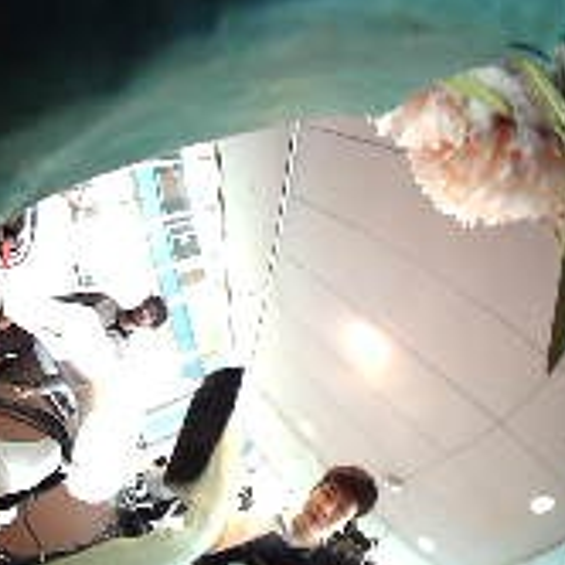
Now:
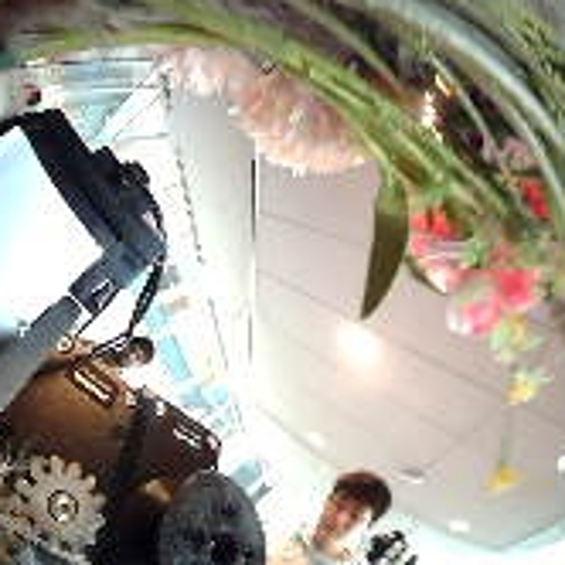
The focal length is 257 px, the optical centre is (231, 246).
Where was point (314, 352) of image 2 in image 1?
[322, 341]
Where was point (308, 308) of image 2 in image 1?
[323, 296]
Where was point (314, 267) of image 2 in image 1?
[337, 257]
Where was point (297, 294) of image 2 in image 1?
[315, 281]
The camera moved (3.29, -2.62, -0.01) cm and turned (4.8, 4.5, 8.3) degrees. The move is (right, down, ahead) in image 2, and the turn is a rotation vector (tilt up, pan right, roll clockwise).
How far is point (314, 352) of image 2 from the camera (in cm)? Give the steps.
Same point in image 1: (322, 341)
Lens distortion: too large to triangulate
Depth by eye ≈ 220.0 cm
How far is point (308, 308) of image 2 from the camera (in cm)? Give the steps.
Same point in image 1: (323, 296)
Lens distortion: small
Without the rotation = (323, 296) rotated by (-4.8, -4.5, -8.3) degrees = (310, 305)
Shift in y = 305 - 308 = -3 px, too small to triangulate
Depth by eye ≈ 213.0 cm
